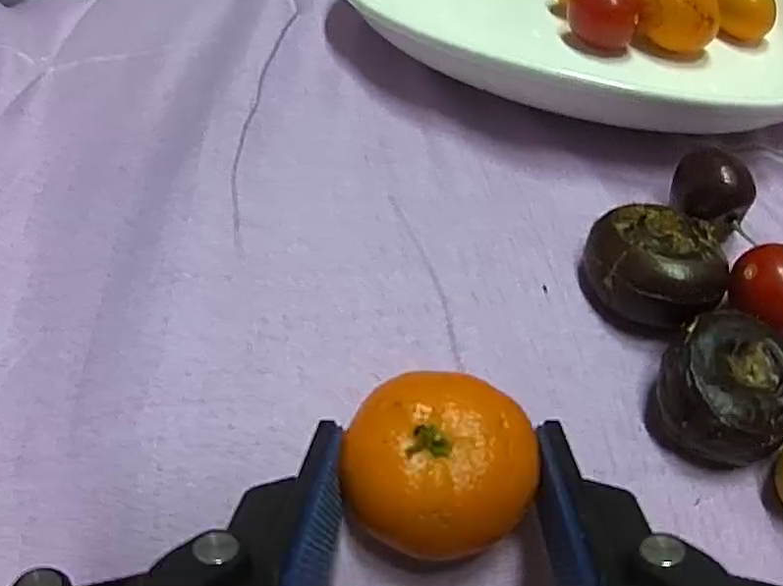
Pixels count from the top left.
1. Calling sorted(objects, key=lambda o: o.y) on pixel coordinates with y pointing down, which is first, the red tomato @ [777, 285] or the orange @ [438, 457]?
The red tomato
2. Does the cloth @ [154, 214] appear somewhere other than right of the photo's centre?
Yes
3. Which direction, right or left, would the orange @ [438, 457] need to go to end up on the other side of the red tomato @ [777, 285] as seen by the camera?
Right
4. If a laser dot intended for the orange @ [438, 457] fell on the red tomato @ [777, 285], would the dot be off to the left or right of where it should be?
Right
